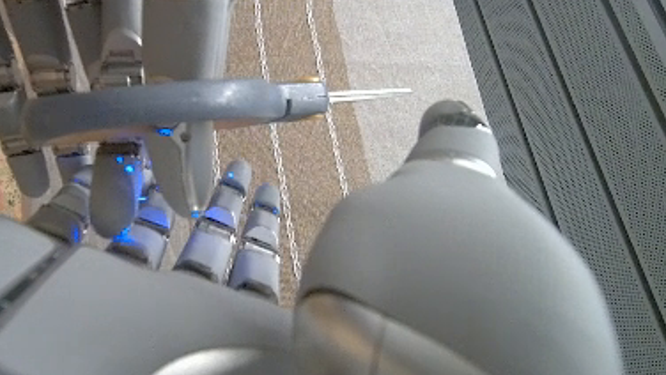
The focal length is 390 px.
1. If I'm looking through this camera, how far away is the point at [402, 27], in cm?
84.8 centimetres.
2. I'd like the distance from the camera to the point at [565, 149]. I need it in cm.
148.1 centimetres.
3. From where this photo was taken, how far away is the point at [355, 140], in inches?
28.9 inches.
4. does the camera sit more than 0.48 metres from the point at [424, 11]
Yes.
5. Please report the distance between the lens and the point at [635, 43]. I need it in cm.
131.1 centimetres.
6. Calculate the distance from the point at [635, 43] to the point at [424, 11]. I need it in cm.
77.4 centimetres.
